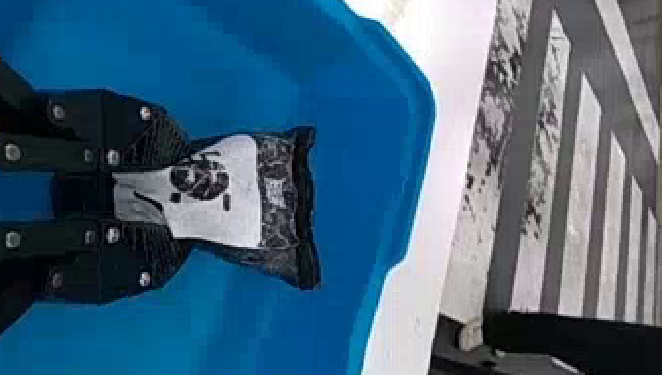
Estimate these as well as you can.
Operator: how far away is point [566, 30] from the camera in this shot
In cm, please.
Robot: About 308 centimetres.
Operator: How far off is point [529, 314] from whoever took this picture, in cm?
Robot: The camera is 198 centimetres from point [529, 314].
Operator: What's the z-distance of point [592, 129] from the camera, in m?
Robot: 3.46 metres from the camera.
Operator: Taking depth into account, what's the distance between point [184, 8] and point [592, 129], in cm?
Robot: Roughly 392 centimetres.
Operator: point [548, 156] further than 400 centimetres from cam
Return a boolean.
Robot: False
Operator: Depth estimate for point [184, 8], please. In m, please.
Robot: Somewhere near 0.24 metres.
